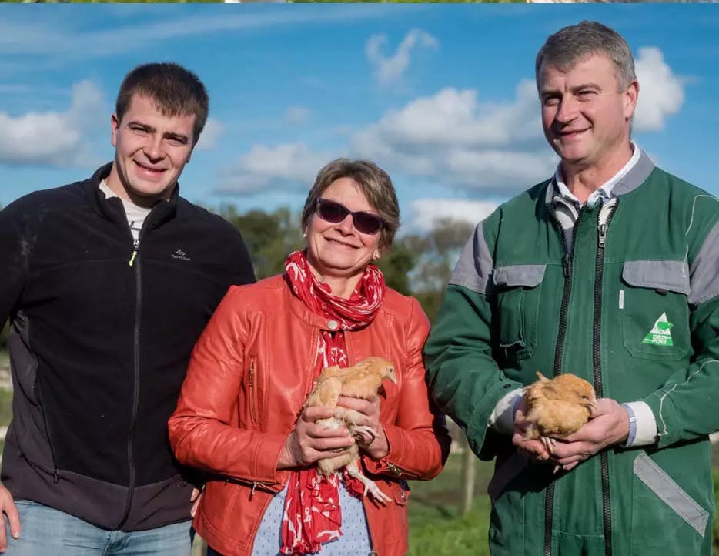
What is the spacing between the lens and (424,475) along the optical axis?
3.54 metres

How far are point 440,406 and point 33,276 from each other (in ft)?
6.16

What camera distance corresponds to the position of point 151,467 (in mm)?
3557

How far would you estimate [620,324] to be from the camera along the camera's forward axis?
314 cm

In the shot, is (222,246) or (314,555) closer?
(314,555)

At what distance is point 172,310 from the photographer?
362 centimetres

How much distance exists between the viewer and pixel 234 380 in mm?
3424

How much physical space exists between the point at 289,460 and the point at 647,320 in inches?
60.7

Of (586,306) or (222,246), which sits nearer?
(586,306)

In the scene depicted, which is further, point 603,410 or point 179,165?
point 179,165

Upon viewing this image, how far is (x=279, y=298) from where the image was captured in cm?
354

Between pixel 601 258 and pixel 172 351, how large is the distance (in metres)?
1.91

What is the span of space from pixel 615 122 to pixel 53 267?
248 cm

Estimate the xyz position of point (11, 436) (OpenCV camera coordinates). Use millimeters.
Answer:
(-1585, 720, 3625)

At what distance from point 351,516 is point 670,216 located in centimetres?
180

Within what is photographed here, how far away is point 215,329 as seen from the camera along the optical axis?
3.47 metres

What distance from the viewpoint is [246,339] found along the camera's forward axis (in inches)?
136

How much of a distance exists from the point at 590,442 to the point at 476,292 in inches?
34.6

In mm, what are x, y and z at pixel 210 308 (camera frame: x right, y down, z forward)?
(-705, 144, 3771)

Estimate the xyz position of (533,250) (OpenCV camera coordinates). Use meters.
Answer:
(0.74, -0.12, 3.40)

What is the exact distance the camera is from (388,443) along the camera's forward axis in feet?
11.1
